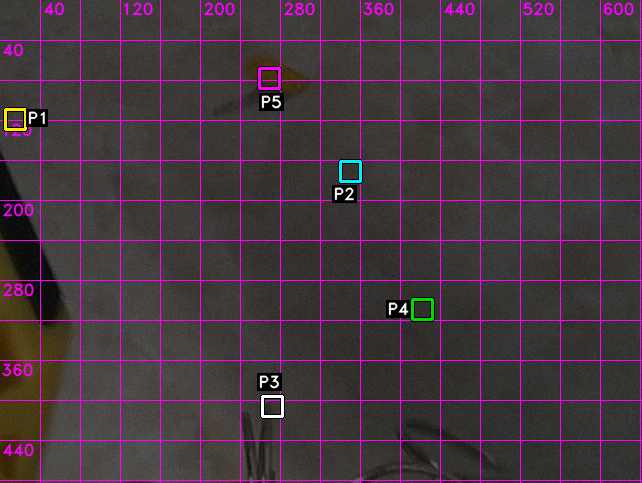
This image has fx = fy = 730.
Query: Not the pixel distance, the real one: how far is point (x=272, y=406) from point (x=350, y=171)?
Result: 15.9 centimetres
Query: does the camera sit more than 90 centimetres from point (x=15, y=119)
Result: Nope
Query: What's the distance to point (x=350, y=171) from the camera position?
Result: 44.3 centimetres
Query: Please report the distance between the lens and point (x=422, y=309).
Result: 38.0 centimetres
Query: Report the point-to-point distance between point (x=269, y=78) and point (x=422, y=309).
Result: 20.4 centimetres
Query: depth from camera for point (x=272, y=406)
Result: 34.8 centimetres
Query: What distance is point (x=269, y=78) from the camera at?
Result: 49.4 centimetres
